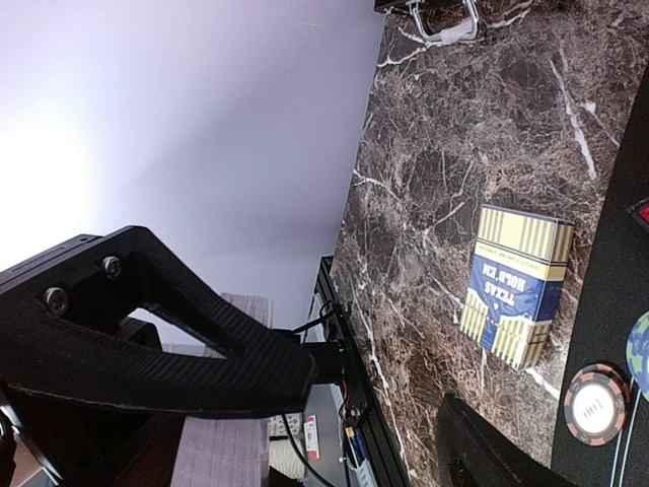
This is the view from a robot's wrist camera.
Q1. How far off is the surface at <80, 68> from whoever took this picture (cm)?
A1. approx. 39.4 cm

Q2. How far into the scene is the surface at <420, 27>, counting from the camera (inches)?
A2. approx. 11.4 in

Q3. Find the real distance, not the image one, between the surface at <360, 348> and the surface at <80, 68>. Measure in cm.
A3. approx. 58.1 cm

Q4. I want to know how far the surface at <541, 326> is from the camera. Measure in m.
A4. approx. 0.167 m

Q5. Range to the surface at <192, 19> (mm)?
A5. approx. 400 mm

